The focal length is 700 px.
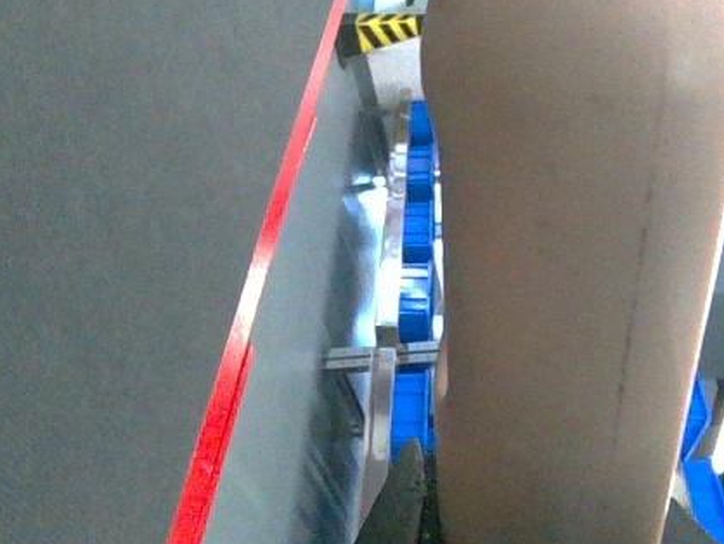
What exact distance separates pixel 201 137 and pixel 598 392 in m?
0.386

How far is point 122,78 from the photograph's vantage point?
344 millimetres

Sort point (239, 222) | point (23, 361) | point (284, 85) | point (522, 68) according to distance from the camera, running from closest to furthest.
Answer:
point (522, 68) → point (23, 361) → point (239, 222) → point (284, 85)

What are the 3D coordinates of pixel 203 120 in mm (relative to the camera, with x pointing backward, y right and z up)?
(-424, -92, 89)

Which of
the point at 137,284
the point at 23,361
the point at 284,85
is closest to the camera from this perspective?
the point at 23,361

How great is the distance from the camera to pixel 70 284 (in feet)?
0.959

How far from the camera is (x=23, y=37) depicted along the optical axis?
28.0 centimetres

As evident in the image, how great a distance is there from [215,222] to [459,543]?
0.367m

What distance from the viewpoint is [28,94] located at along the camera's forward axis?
28.0 centimetres

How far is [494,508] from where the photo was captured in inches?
2.74

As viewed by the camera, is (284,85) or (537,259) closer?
(537,259)

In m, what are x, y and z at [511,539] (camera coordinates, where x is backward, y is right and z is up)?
(-0.070, 0.015, -0.027)

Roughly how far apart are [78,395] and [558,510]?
26.1 cm

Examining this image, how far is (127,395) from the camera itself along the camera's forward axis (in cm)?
32.1

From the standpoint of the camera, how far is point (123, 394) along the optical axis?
1.048 ft

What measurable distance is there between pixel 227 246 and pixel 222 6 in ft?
0.532

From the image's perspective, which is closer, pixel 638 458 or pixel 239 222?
pixel 638 458

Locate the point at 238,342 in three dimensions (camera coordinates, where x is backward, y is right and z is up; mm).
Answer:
(-425, -72, -42)

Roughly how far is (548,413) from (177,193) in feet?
1.130

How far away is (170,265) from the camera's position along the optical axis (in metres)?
0.368

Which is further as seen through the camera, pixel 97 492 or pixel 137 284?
pixel 137 284

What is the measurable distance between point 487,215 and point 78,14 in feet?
1.002

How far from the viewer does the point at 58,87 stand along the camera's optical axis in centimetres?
29.7
